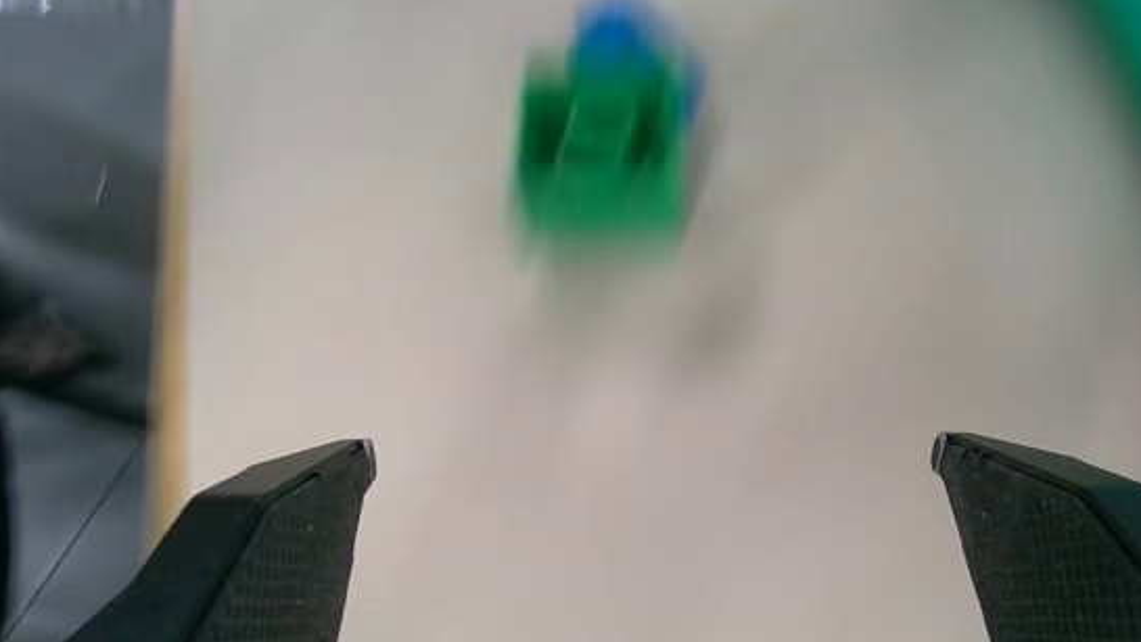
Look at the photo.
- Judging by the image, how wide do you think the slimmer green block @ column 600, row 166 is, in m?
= 0.034
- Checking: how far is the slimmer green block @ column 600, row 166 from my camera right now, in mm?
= 164
